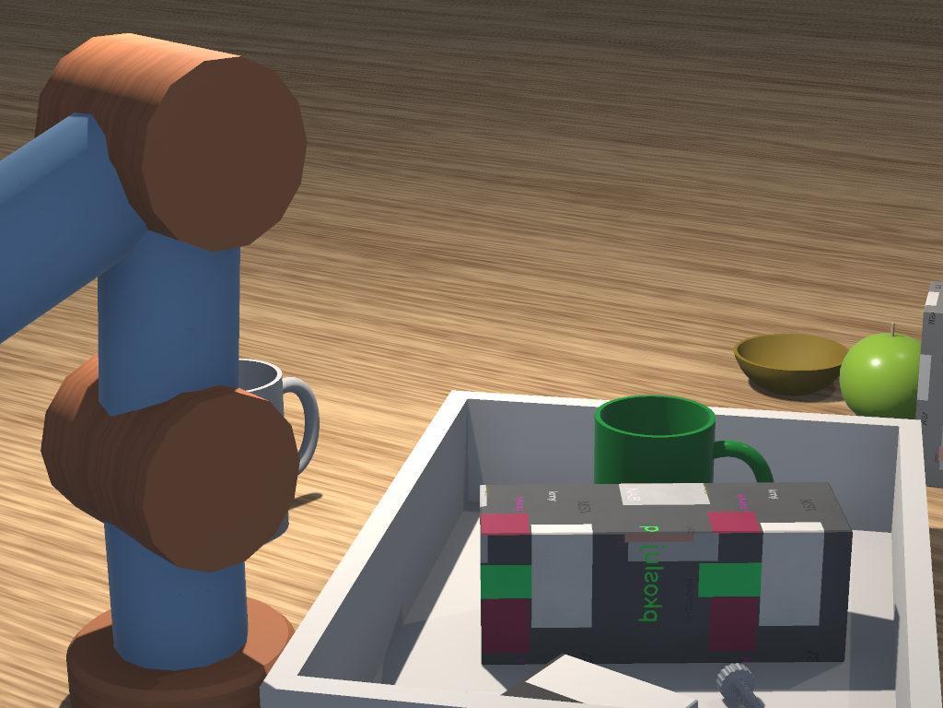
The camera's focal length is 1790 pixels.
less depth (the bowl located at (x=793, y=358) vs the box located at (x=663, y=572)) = the box
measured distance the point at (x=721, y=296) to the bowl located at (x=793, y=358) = 21.5cm
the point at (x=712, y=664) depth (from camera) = 97.3cm
